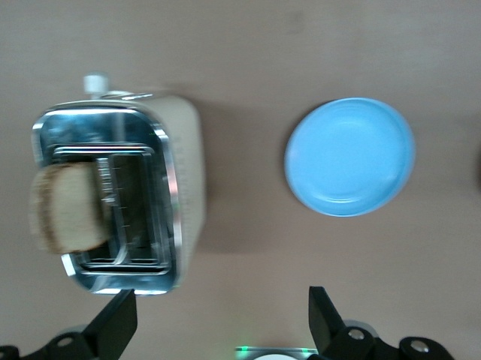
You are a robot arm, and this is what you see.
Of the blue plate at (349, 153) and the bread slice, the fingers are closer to the bread slice.
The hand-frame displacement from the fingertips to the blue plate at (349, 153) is 7.3 inches right, 3.3 inches up and 12.7 inches forward.
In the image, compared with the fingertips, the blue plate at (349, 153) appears higher.
